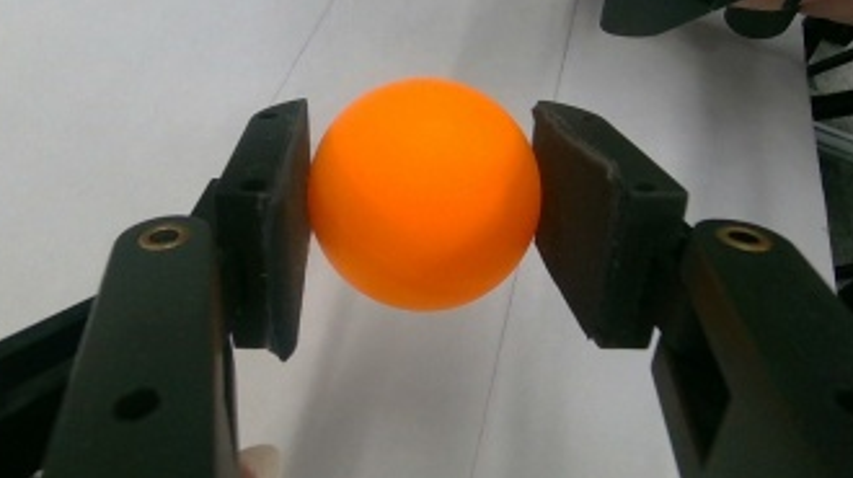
the orange ball_width - 37mm
depth reading for the orange ball - 78mm
